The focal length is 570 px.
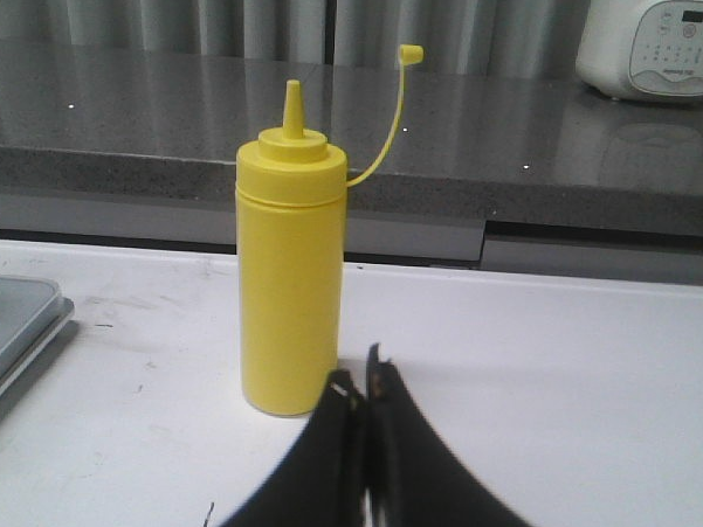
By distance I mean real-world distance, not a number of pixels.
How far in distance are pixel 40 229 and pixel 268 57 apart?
63.7 centimetres

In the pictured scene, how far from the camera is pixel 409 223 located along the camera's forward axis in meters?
0.547

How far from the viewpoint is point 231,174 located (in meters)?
0.515

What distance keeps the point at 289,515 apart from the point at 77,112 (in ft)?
2.167

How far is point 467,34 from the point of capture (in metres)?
1.032

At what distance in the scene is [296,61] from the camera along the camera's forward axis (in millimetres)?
1072

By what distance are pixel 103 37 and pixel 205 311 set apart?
0.836 metres

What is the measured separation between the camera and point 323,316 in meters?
0.351

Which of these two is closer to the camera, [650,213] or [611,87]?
[650,213]

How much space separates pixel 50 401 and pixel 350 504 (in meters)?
0.355

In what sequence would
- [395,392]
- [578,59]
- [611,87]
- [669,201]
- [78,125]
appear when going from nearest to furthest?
[395,392] → [669,201] → [78,125] → [611,87] → [578,59]

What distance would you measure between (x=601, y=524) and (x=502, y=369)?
13.2 centimetres

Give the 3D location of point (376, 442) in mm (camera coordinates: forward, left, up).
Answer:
(87, -4, -27)

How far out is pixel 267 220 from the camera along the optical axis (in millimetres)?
317

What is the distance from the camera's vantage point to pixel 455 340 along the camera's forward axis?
0.452 m

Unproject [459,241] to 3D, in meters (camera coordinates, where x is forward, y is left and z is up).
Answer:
(0.553, -0.104, 0.021)

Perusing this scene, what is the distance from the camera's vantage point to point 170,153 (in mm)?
523

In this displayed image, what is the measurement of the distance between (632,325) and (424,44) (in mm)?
735

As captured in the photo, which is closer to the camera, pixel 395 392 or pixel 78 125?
pixel 395 392

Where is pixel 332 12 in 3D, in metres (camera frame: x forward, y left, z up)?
(1.045, 0.034, 0.457)

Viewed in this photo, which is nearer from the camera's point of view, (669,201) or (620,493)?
(620,493)

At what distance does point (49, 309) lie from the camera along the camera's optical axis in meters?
0.402

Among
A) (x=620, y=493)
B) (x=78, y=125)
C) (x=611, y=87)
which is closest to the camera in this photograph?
(x=620, y=493)
